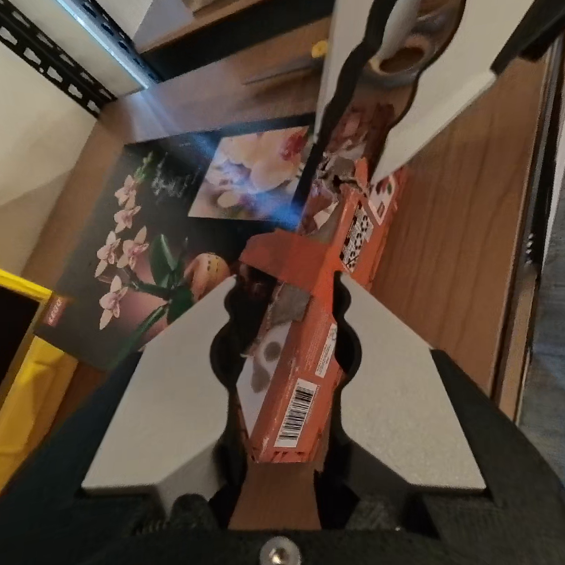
Operator: What's the camera depth reading for pixel 282,176? [centimetres] Number only.
Robot: 21.5
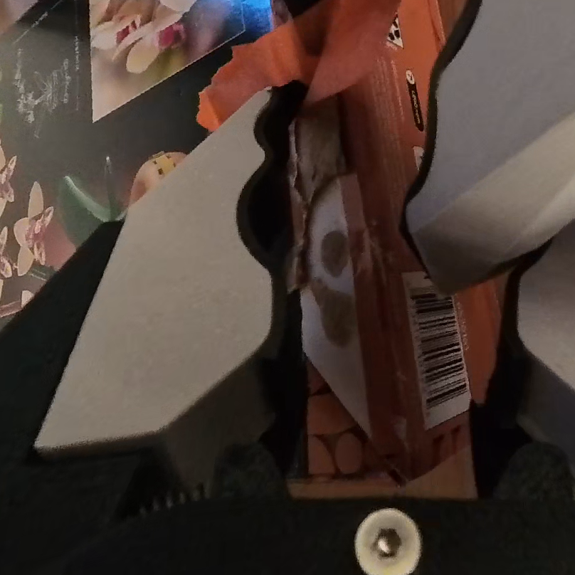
Operator: What's the camera depth reading for pixel 490,393? [centimetres] Number only.
Robot: 13.9
